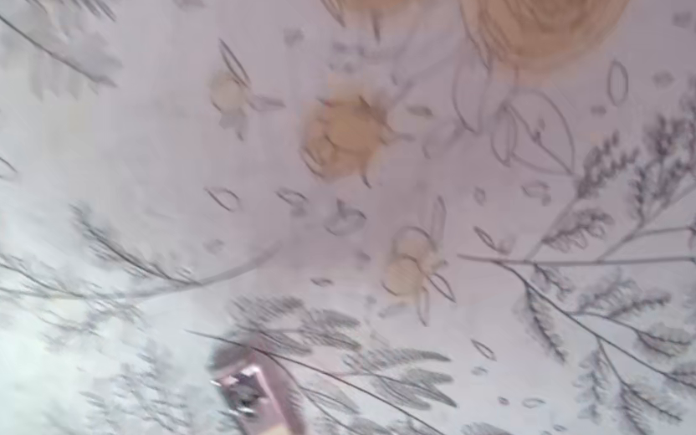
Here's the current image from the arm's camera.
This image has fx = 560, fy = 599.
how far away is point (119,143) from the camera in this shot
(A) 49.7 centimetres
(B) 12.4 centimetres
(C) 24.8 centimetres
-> B
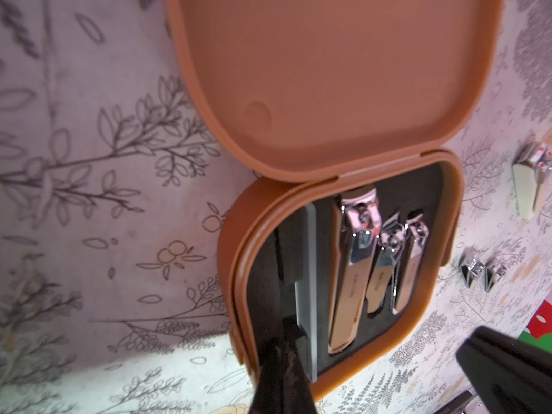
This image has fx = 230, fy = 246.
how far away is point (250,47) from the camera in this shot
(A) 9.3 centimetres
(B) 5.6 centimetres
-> B
